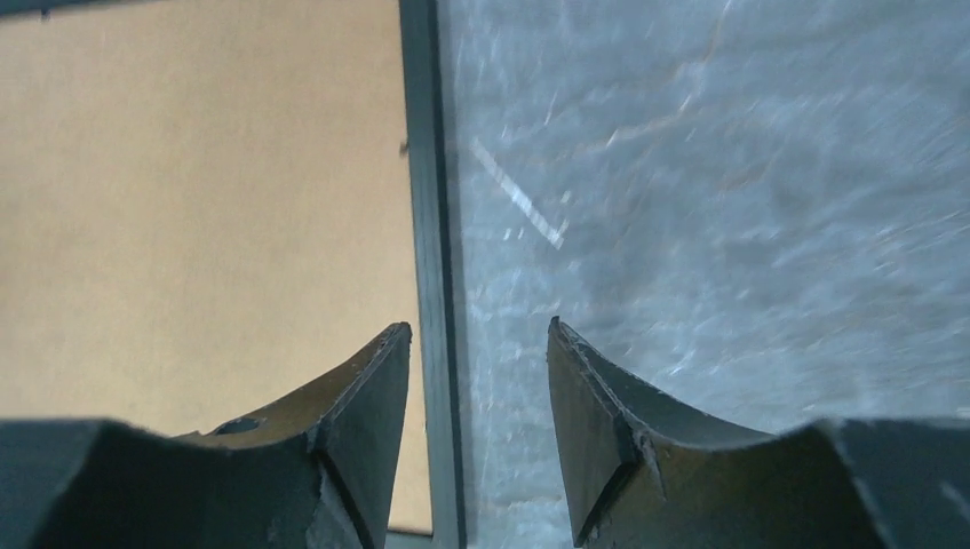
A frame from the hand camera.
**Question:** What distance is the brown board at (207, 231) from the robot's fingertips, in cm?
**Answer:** ~21.1 centimeters

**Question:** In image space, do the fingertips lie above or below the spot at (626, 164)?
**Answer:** below

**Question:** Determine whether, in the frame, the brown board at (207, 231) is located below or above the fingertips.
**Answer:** above

